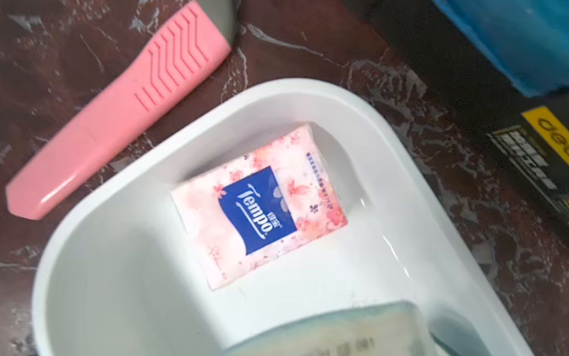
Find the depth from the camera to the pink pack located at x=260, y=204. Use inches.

7.8 inches

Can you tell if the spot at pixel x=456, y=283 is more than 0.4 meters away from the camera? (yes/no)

no

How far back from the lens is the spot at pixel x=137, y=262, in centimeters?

22.3 centimeters

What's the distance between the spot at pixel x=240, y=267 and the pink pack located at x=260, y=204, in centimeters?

3.0 centimeters

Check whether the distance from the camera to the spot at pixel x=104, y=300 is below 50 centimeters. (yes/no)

yes

